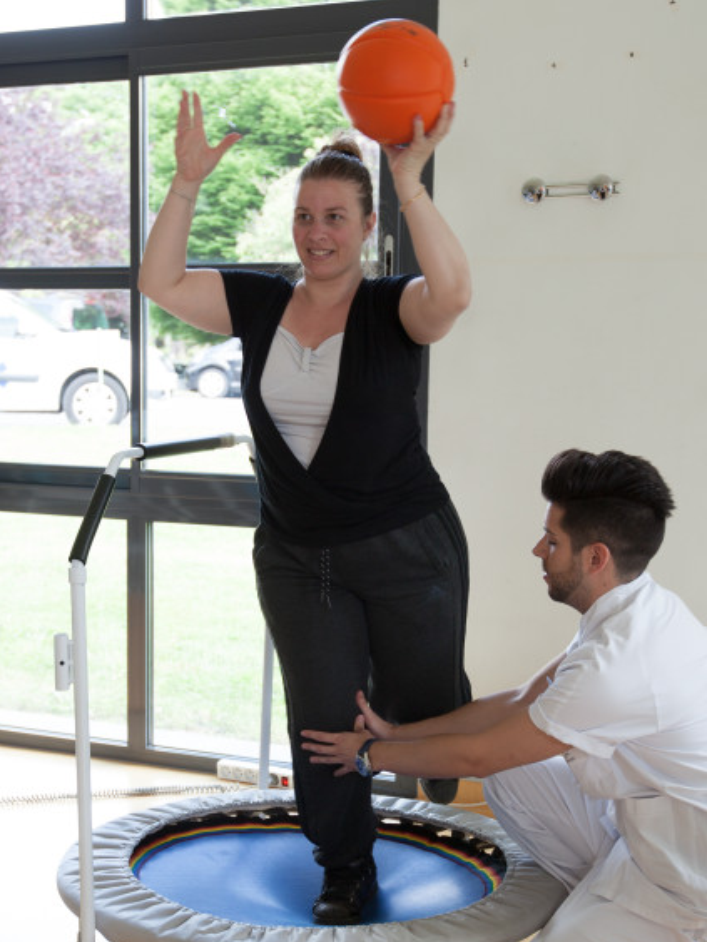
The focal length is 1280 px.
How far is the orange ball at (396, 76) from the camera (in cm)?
213.9
